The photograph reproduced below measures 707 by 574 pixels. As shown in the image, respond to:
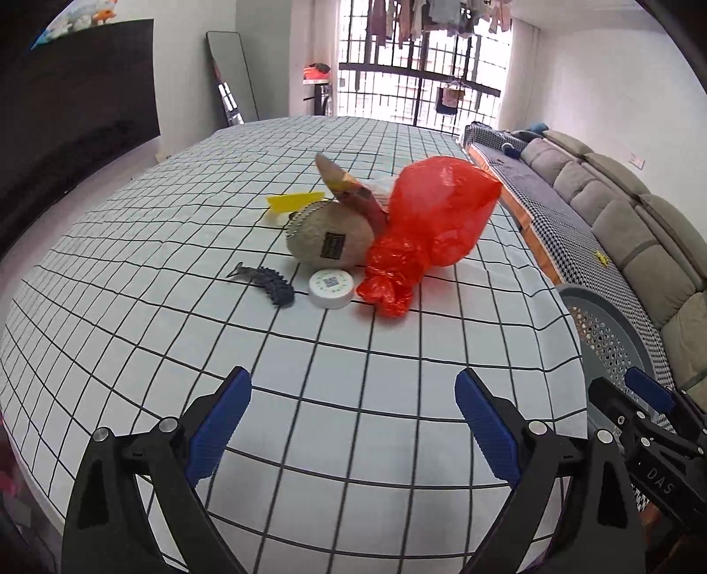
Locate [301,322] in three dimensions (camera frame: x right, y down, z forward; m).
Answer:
(-0.042, 0.021, 0.210)

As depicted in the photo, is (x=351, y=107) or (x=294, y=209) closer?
(x=294, y=209)

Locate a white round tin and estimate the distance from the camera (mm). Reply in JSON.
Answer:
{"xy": [332, 287], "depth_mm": 223}

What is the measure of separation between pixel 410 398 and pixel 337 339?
0.227 ft

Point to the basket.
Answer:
[606, 336]

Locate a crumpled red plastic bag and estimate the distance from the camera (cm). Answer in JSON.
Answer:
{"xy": [431, 225], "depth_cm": 19.7}

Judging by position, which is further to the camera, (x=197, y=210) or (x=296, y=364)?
(x=197, y=210)

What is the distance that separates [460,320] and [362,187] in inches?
5.42

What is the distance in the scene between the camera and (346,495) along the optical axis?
0.122m

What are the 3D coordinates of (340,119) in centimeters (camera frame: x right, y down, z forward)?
(-5.2, -66.5, 87.1)

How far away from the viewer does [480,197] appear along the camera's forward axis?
17.2cm

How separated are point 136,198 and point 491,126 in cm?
411.0

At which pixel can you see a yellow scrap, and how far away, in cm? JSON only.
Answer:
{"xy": [294, 201], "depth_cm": 29.0}

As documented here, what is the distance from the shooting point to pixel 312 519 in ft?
0.360

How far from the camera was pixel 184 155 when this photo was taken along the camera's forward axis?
57.6cm

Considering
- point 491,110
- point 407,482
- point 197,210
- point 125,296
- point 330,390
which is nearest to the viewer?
point 407,482

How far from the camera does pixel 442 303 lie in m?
0.233

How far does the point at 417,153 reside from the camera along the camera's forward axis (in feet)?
1.883

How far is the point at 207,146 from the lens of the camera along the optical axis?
627mm

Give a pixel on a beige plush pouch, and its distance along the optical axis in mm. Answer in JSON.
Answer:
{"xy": [329, 241], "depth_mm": 216}

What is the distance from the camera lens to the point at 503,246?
31.1 cm

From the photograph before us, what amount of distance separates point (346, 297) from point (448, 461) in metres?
0.146

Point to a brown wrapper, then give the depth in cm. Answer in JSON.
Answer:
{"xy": [349, 188], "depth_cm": 20.1}
